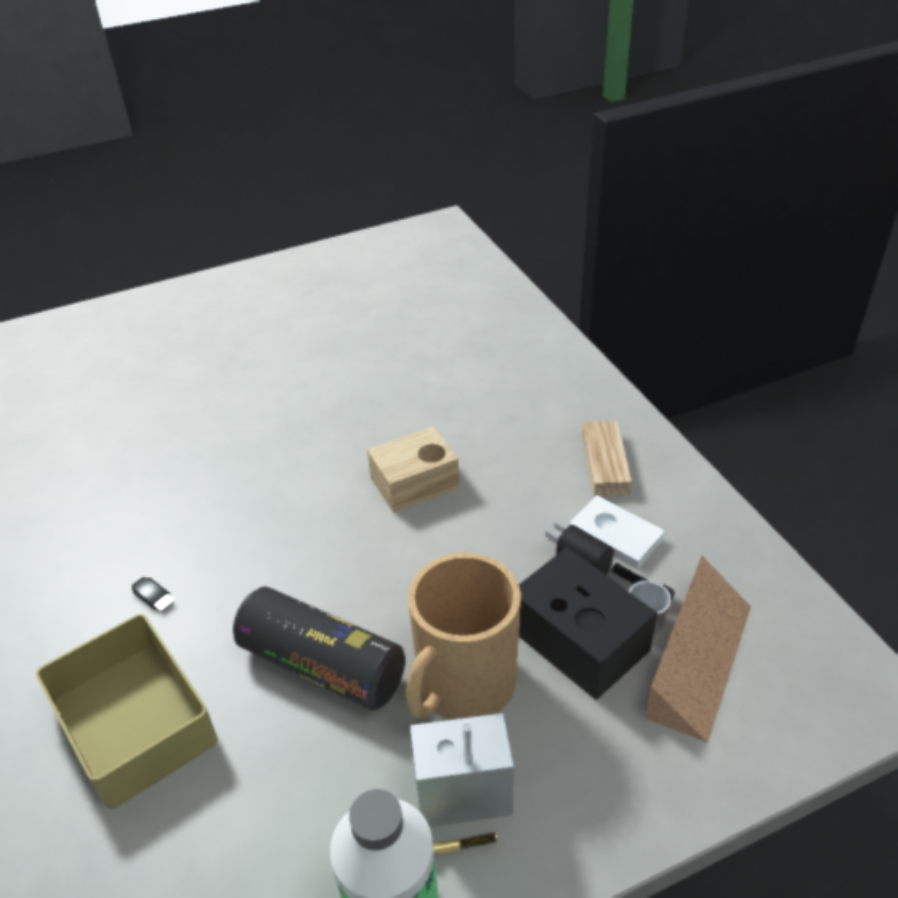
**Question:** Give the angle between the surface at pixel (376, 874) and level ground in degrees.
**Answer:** roughly 56 deg

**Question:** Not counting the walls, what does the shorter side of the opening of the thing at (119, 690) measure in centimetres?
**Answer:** roughly 8.6 centimetres

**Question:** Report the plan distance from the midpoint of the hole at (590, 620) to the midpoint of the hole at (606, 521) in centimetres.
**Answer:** roughly 14.2 centimetres

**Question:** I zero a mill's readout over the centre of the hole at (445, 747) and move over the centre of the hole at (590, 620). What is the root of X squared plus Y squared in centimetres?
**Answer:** roughly 15.9 centimetres

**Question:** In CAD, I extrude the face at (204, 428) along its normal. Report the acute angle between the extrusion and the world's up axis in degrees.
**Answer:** roughly 0 deg

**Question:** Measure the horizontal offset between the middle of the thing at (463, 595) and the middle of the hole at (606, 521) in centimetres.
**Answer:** roughly 20.1 centimetres

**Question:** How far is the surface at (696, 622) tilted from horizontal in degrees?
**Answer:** roughly 42 deg

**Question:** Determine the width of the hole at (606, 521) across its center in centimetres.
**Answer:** roughly 2.2 centimetres

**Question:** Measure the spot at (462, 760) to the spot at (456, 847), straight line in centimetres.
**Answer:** roughly 6.7 centimetres

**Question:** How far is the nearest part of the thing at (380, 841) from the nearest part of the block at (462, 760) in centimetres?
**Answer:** roughly 2.7 centimetres

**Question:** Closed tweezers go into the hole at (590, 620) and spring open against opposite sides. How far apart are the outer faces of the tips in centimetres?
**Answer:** roughly 2.4 centimetres

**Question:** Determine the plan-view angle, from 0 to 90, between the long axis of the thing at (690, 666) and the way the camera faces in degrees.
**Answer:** roughly 28 deg

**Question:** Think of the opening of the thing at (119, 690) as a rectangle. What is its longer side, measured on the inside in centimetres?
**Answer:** roughly 11.3 centimetres

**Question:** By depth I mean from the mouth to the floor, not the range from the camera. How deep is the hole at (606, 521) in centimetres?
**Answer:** roughly 0.8 centimetres

